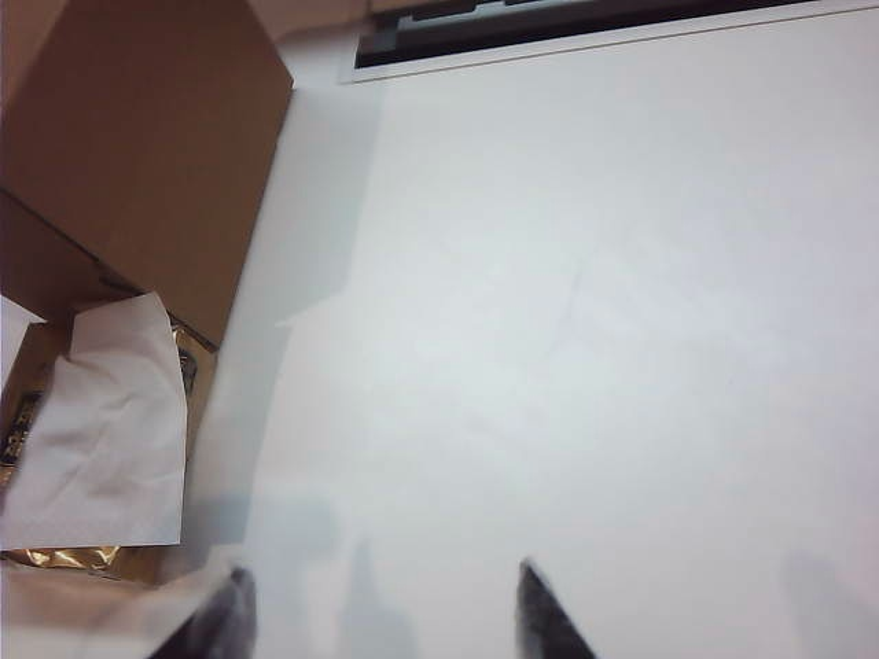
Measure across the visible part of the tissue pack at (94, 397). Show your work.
Actual span ≈ 12.4 cm
Endpoints: (94, 308), (94, 545)
Span in pixels = 545 − 308 = 237 px
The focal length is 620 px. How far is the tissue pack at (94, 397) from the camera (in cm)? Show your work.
Depth = focal length × actual span / span in pixels = 620 × 12.4 / 237 = 32.4 cm
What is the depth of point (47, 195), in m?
0.280
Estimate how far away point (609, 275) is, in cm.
36.9
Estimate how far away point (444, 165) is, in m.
0.436
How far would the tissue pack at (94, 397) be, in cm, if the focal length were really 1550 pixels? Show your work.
Depth = focal length × actual span / span in pixels = 1550 × 12.4 / 237 = 81.1 cm
